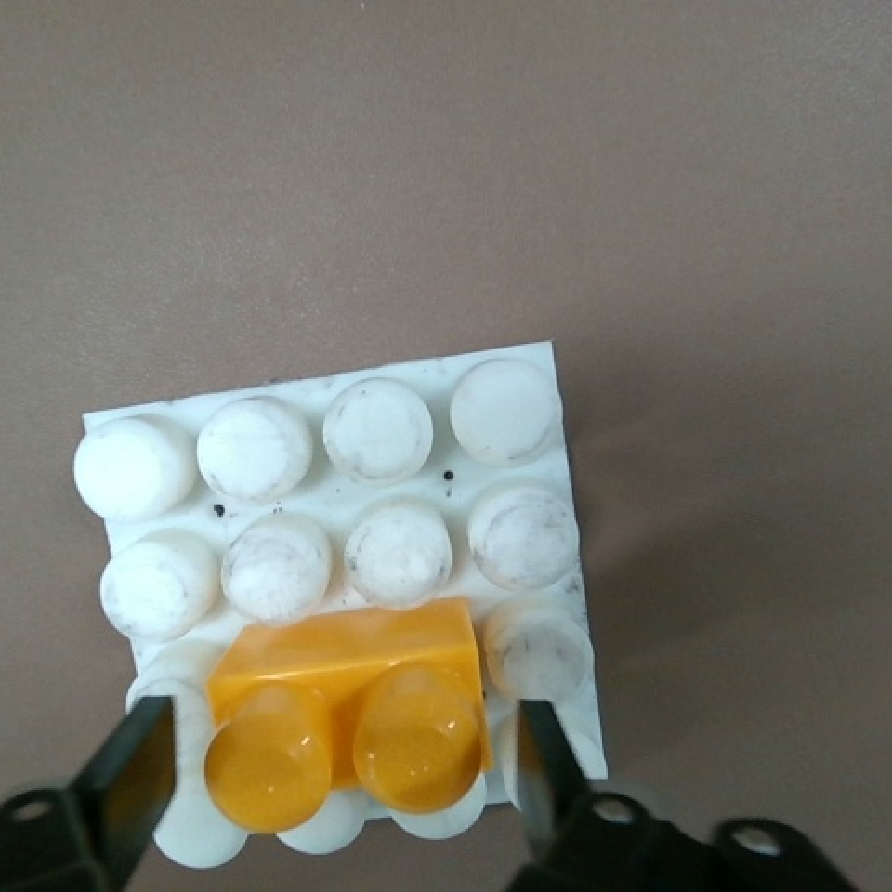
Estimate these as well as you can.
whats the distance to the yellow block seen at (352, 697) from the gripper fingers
9 millimeters
